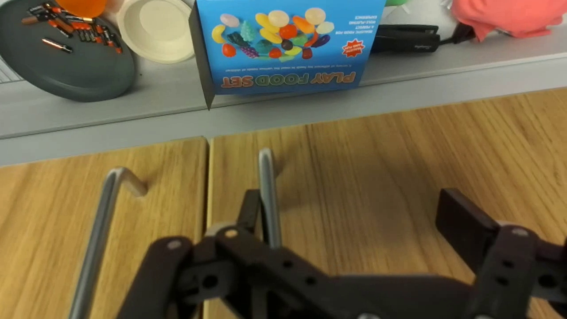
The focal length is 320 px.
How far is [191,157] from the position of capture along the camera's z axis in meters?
0.199

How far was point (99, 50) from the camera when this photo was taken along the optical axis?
2.205ft

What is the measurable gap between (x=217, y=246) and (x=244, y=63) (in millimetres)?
478

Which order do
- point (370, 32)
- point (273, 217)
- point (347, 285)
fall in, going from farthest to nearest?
point (370, 32) → point (273, 217) → point (347, 285)

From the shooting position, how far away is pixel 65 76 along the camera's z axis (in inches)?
27.71

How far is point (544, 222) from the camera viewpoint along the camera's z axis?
6.19 inches

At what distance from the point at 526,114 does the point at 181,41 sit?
0.641 meters

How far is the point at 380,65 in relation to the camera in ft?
2.382

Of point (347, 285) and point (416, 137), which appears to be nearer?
point (347, 285)

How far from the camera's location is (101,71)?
0.709 metres

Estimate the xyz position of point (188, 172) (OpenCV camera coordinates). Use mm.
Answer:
(-58, 7, 194)

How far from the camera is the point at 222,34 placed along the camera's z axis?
1.628ft

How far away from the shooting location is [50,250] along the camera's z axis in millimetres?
173

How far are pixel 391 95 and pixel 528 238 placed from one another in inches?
24.32

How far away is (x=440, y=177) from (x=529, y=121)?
7.0cm

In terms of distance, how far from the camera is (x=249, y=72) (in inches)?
22.33

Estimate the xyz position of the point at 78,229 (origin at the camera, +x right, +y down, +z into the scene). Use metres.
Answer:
(-0.113, 0.038, 0.179)

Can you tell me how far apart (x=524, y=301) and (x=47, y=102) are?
3.063 ft

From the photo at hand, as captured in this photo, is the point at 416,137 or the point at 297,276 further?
the point at 416,137

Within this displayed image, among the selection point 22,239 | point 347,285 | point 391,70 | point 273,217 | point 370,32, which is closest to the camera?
point 347,285

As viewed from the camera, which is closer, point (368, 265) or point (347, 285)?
point (347, 285)

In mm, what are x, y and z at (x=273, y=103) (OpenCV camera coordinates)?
(-23, -122, 705)

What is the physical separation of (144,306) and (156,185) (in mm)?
116
